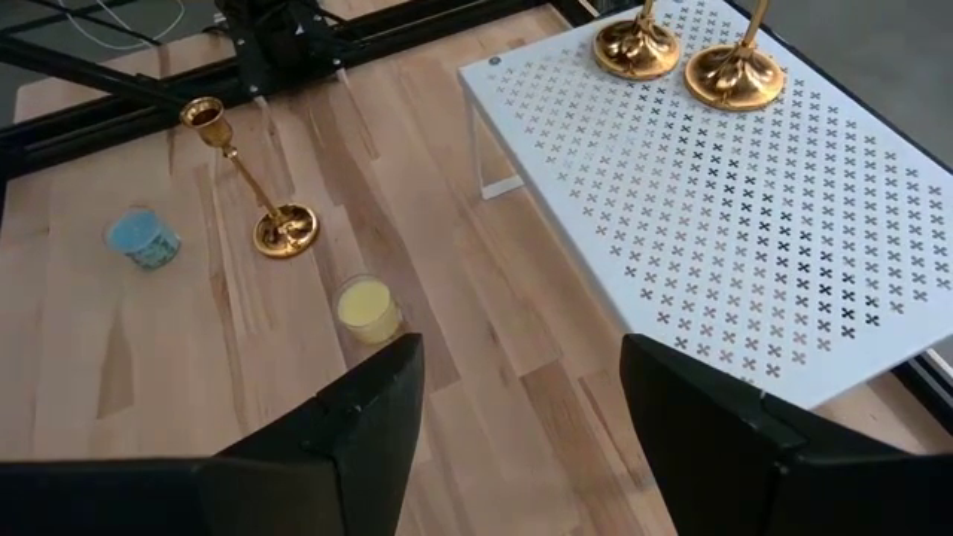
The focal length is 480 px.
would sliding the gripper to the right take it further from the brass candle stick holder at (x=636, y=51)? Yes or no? no
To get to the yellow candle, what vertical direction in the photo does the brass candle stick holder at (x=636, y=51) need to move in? down
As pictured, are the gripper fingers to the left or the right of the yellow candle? right
